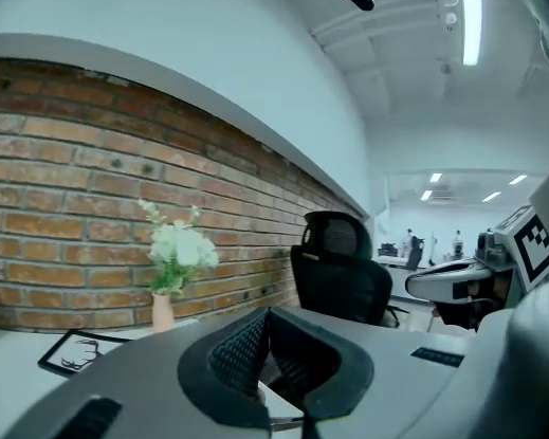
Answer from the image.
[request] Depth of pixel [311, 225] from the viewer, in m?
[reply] 0.583 meters.
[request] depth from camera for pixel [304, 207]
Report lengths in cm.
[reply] 95.1 centimeters.
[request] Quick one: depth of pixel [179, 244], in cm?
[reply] 24.6 centimeters.
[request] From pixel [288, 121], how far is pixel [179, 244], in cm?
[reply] 61.7 centimeters.
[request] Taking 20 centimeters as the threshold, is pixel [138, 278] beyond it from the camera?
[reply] Yes.
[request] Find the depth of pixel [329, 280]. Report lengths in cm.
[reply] 49.1 centimeters.
